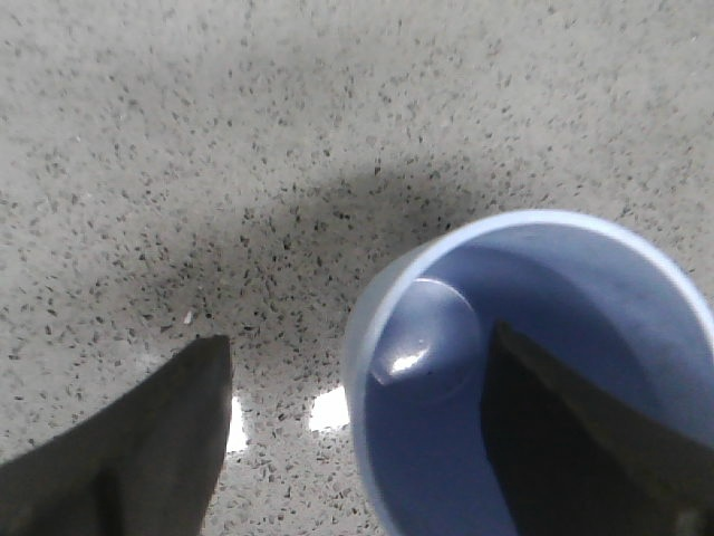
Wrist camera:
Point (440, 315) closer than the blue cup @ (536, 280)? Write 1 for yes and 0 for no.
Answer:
0
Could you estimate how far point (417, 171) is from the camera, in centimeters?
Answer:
~21.5 centimeters
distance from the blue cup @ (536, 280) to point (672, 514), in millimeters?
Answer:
~105 millimeters
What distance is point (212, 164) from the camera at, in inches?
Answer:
~8.1 inches
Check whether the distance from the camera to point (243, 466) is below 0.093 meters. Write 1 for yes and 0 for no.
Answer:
0
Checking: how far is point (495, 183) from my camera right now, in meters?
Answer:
~0.219 meters
